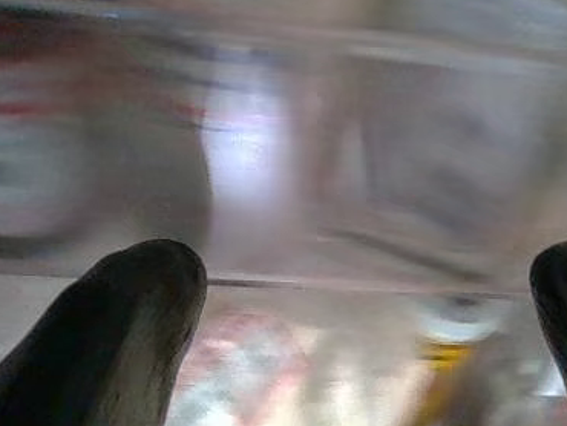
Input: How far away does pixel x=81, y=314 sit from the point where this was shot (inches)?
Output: 2.8
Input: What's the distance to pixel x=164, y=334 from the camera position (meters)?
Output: 0.083
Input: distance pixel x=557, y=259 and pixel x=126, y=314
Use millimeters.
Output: 63
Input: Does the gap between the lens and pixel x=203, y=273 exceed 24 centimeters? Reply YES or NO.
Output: NO
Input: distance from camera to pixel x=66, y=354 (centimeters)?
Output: 6.5
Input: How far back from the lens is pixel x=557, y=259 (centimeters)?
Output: 9.3
